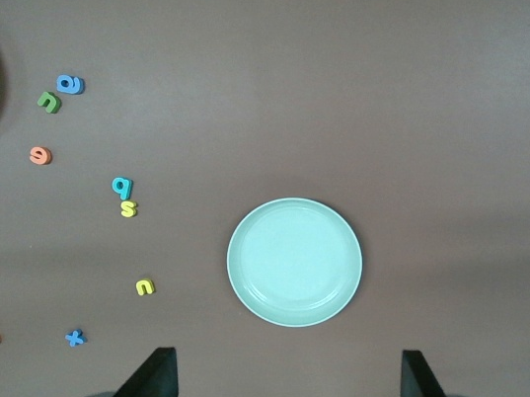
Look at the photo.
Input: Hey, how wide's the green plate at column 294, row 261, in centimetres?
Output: 20.0 cm
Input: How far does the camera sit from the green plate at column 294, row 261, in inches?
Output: 22.9 in
